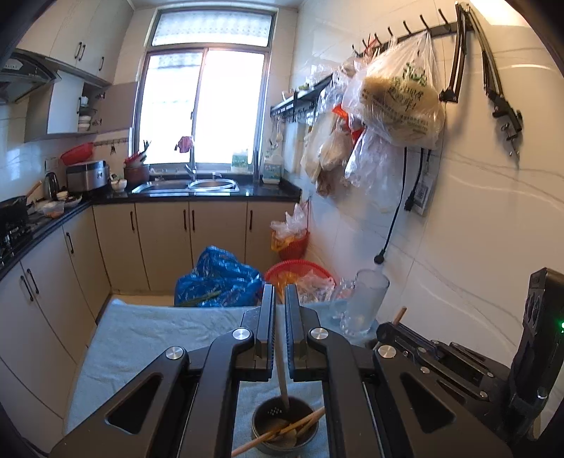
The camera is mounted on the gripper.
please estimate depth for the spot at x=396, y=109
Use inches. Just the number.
14.5
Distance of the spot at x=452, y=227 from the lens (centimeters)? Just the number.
40.7
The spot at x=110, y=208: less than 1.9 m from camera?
yes
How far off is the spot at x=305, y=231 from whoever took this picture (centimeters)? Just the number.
122.8
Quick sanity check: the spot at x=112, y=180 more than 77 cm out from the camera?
yes
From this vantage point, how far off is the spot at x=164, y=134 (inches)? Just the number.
60.4
